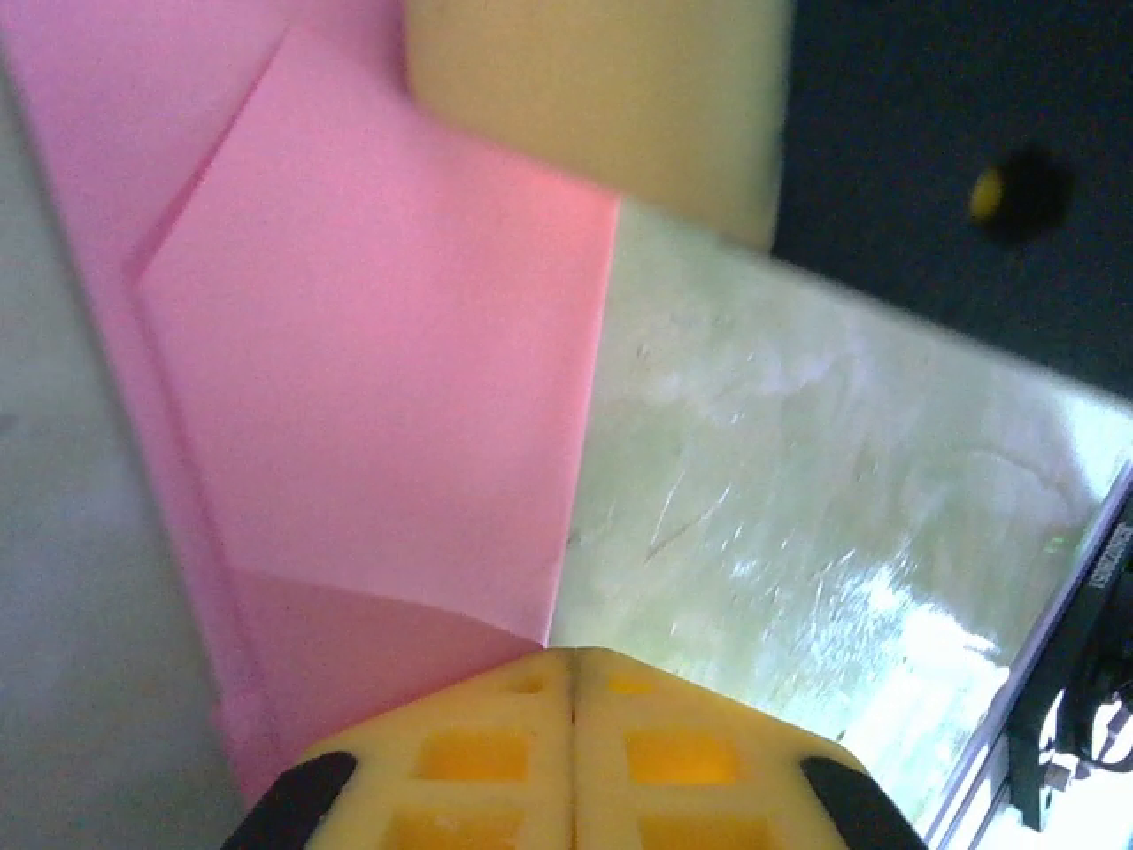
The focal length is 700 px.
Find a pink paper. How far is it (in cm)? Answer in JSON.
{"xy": [344, 293], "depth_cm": 6.7}
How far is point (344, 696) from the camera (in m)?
0.075
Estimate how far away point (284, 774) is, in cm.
6.2
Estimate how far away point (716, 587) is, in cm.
11.7
